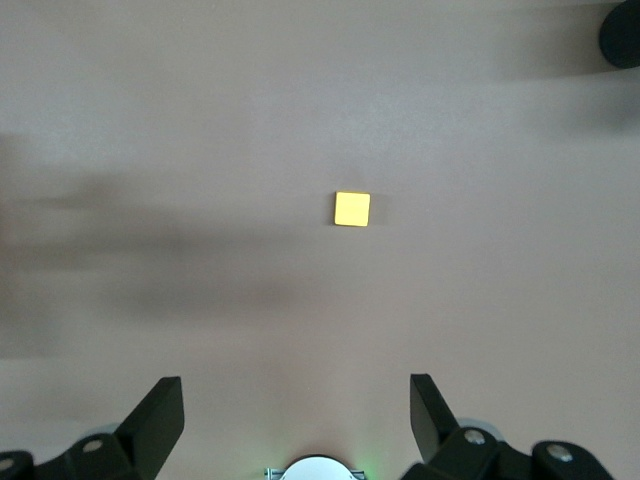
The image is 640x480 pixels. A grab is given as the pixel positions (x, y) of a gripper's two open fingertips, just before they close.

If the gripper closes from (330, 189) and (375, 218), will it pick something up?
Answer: Yes

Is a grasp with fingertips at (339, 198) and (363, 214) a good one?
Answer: No

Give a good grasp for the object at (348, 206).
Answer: [[328, 206], [372, 208]]

